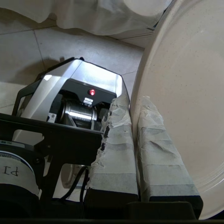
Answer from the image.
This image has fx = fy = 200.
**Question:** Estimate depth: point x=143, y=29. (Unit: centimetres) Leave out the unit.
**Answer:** 80.1

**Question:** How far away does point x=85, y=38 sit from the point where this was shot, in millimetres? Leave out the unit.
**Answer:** 1084

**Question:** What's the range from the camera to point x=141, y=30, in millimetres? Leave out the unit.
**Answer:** 806

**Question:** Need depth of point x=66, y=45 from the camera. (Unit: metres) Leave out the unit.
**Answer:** 1.060

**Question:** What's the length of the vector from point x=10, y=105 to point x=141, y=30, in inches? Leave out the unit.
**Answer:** 28.4

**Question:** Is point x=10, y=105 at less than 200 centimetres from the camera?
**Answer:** yes

